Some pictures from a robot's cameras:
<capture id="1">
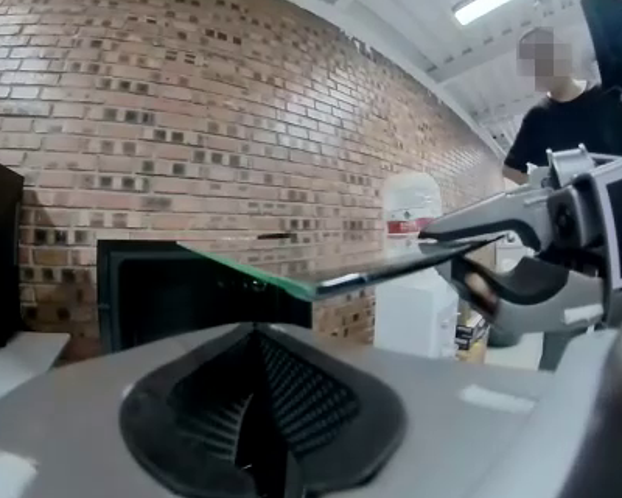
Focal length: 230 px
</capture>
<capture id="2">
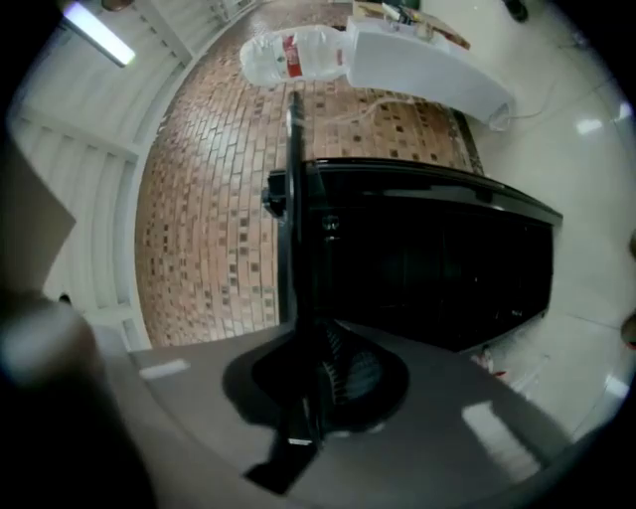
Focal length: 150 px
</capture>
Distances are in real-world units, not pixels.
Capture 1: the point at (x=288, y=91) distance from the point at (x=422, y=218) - 80.6 centimetres
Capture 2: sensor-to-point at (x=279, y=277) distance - 26.2 centimetres
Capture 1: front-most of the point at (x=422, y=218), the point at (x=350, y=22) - the point at (x=422, y=218)
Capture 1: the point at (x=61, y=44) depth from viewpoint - 30.9 centimetres
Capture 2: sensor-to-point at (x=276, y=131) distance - 63.2 centimetres
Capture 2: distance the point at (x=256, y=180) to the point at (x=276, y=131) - 28.5 centimetres
